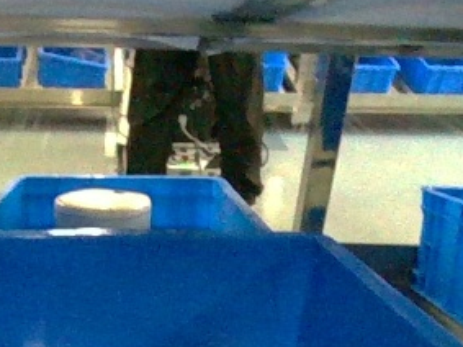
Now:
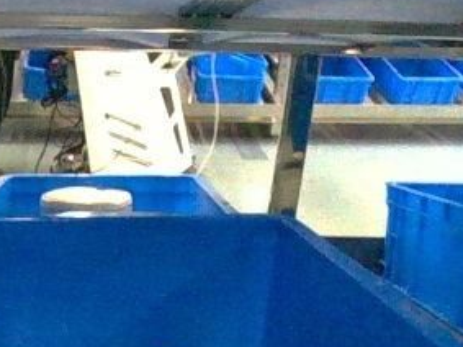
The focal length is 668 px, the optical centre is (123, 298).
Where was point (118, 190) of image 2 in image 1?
[137, 194]
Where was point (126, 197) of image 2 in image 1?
[145, 201]
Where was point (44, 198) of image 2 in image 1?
[59, 202]
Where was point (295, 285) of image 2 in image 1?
[332, 315]
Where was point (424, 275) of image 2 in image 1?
[462, 290]
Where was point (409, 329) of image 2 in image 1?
out of view
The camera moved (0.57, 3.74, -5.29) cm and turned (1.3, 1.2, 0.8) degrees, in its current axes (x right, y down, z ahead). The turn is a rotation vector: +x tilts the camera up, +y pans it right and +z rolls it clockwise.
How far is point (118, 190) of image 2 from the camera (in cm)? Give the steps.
Same point in image 1: (137, 194)
Lens distortion: small
With the camera's turn undone = (137, 194) rotated by (-1.3, -1.2, -0.8) degrees = (122, 209)
Disparity in y = 209 − 190 = 19 px
Pixels from centre = 209 − 298 = -89 px
Depth = (focal length × move down − pixels from centre × move ahead) ÷ disparity = (668 × 3.74 − (-89) × (-5.29)) ÷ 19 = (2498.32 − 470.81) ÷ 19 = 2027.51 ÷ 19 = 106.7 cm
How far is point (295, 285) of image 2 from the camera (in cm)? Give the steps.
Same point in image 1: (332, 315)
Lens distortion: small
With the camera's turn undone = (332, 315) rotated by (-1.3, -1.2, -0.8) degrees = (317, 327)
Disparity in y = 327 − 285 = 42 px
Pixels from centre = 327 − 298 = 29 px
Depth = (focal length × move down − pixels from centre × move ahead) ÷ disparity = (668 × 3.74 − 29 × (-5.29)) ÷ 42 = (2498.32 − (-153.41)) ÷ 42 = 2651.73 ÷ 42 = 63.1 cm
